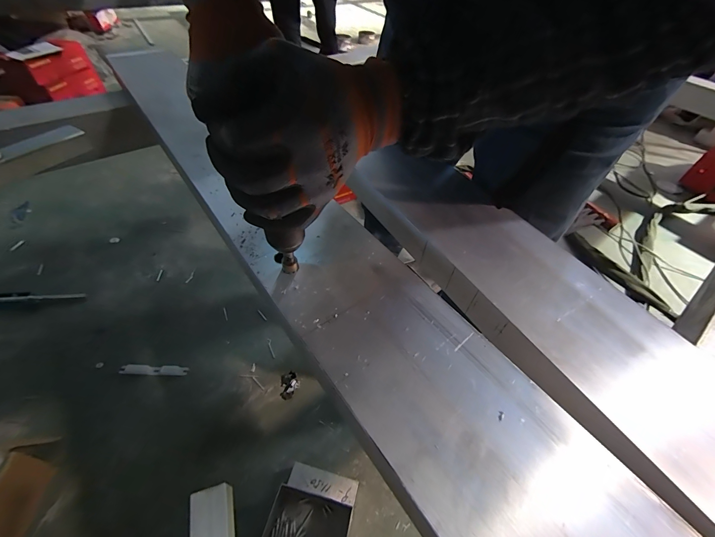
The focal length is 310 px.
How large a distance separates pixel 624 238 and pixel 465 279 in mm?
1391

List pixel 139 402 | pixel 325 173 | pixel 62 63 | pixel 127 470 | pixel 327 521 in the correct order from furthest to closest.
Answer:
pixel 62 63, pixel 139 402, pixel 127 470, pixel 327 521, pixel 325 173

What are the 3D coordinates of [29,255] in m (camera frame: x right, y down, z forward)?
(-1.143, -0.044, 1.095)

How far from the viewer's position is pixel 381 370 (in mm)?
284

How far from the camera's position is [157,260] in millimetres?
1121

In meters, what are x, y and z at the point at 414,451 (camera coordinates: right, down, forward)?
(0.045, 0.144, 0.247)

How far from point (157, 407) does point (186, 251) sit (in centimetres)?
54.2

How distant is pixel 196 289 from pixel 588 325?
1.072 m

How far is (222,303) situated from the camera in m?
1.035

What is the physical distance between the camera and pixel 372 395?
271 mm

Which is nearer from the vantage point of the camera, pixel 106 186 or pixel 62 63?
pixel 106 186

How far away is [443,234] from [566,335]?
0.177 meters

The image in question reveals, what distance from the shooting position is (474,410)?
0.887ft

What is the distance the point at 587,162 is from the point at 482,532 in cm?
42.4

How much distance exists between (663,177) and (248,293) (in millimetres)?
2222

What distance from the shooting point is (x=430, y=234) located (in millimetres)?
415

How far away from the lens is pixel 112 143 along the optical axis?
0.707m

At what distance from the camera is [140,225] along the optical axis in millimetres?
1239

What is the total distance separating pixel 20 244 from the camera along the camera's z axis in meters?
1.123

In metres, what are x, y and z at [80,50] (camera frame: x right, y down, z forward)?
(-1.431, -1.126, 1.626)

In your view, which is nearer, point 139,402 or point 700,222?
point 139,402

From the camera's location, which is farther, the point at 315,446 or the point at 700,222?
the point at 700,222

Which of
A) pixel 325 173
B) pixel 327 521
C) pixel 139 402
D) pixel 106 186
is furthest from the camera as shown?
pixel 106 186
